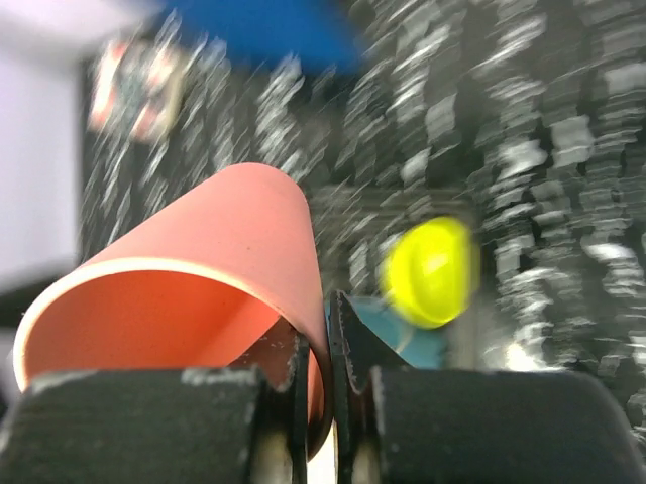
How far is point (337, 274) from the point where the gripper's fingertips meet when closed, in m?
0.41

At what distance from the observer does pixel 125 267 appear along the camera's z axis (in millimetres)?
90

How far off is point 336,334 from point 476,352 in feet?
1.41

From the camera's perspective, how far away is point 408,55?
52.4cm

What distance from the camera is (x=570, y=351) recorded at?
0.44 meters

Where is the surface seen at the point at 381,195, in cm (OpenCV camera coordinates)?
(7.3, -7.0, 53.7)

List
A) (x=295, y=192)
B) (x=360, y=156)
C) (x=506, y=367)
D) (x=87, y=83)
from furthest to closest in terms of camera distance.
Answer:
(x=87, y=83) → (x=360, y=156) → (x=506, y=367) → (x=295, y=192)

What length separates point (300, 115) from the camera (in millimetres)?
595

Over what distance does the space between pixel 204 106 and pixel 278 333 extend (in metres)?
0.67

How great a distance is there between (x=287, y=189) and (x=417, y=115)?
0.38 m

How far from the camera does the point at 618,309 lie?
41.8 cm

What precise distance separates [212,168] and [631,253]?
59.2 cm

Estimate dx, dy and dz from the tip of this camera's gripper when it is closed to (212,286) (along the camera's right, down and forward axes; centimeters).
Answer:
(-5.3, 0.0, 3.8)

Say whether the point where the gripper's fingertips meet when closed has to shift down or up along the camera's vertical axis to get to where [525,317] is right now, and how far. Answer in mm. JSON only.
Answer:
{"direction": "down", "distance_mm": 63}

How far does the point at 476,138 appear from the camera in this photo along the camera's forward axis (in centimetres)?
48.4

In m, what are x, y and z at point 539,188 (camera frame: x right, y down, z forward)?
(0.245, -0.067, 0.453)

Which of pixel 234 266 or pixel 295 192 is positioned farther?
pixel 295 192

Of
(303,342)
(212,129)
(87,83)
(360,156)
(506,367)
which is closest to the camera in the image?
(303,342)

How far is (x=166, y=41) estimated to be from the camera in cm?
72.4

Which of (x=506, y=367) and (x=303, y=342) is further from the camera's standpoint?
(x=506, y=367)

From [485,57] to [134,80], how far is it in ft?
1.98

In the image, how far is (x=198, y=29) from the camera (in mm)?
602

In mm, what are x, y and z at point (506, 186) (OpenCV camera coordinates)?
(214, -72, 469)

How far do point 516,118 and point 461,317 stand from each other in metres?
0.25

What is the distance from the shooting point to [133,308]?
151 mm

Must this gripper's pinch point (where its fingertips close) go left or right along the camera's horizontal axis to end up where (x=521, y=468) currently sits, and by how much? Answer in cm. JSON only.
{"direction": "right", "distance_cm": 1.6}
